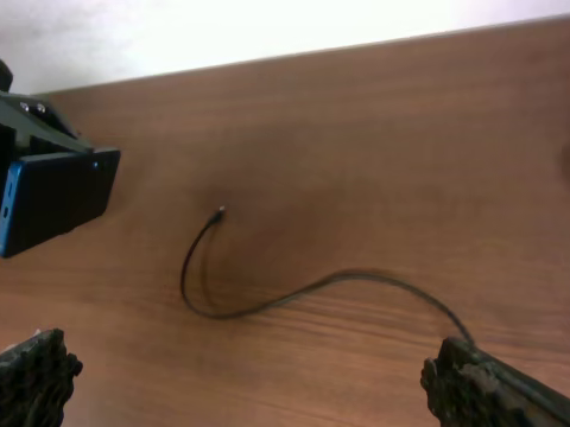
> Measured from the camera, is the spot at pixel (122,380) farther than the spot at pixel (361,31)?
No.
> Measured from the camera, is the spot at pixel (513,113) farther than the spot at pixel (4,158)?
Yes.
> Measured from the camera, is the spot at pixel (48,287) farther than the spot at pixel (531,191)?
Yes.
